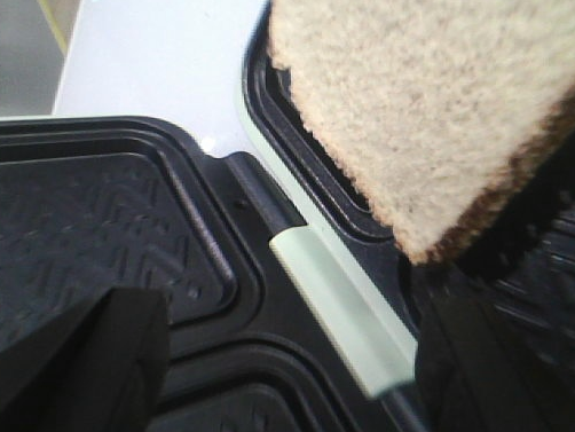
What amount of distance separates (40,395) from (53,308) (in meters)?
0.127

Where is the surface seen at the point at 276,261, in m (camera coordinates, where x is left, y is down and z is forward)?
(0.005, 0.019, 0.234)

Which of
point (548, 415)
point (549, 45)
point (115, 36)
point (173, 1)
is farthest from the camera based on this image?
point (115, 36)

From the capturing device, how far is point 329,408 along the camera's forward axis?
0.619ft

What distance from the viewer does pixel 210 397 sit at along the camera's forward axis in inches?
7.35

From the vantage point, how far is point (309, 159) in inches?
9.65

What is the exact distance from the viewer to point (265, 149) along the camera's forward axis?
0.263 m

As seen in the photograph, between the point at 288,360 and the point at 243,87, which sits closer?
the point at 288,360

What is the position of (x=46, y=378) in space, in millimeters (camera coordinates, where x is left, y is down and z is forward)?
(34, 23, 82)

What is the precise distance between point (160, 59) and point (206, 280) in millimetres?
287

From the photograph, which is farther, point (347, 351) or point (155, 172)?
point (155, 172)

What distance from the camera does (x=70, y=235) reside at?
0.225 meters

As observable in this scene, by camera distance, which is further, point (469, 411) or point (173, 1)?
point (173, 1)

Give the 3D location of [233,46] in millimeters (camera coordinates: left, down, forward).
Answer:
(37, -115, 379)

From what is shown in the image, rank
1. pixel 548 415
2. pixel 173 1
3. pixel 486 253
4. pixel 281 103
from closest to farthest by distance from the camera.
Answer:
1. pixel 548 415
2. pixel 486 253
3. pixel 281 103
4. pixel 173 1

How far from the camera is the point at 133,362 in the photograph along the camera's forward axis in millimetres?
91

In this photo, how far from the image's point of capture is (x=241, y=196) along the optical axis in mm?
257

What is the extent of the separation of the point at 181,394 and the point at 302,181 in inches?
4.10

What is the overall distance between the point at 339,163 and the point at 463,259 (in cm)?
6.7

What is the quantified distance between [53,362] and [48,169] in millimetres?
187

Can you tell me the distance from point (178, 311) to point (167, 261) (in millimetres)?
26

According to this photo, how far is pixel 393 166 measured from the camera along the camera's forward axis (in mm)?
209

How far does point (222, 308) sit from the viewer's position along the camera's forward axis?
0.698ft
